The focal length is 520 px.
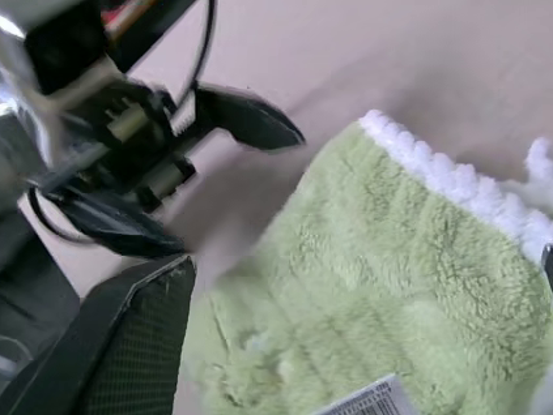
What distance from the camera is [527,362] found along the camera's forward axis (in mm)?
118

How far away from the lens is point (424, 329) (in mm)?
147

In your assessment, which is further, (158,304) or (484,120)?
(484,120)

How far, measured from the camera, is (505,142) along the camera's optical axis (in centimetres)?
22.0

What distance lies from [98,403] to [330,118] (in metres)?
0.279

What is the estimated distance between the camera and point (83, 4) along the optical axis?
0.764 feet

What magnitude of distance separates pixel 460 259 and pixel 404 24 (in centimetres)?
23.9

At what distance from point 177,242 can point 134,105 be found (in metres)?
0.088

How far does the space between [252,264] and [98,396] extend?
16.5 cm

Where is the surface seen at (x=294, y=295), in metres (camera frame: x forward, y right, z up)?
(0.194, 0.007, -0.034)

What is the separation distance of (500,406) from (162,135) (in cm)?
20.7

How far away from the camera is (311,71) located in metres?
0.381

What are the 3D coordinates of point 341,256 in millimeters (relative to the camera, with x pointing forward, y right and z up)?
(187, 24, -18)

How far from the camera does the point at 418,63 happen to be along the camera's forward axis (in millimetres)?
301

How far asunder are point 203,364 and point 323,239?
66 millimetres

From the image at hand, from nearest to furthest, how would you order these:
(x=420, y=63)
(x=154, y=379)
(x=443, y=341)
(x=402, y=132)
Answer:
(x=154, y=379), (x=443, y=341), (x=402, y=132), (x=420, y=63)

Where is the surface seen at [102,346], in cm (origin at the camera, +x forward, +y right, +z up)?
(6.5, -2.1, -1.7)

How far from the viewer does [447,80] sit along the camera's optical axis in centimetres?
27.4

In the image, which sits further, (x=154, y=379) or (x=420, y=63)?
(x=420, y=63)

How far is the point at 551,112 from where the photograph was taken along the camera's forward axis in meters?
0.214

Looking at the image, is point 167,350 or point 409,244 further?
point 409,244

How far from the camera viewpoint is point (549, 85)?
0.224m

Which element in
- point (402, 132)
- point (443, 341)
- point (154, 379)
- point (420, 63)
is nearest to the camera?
point (154, 379)
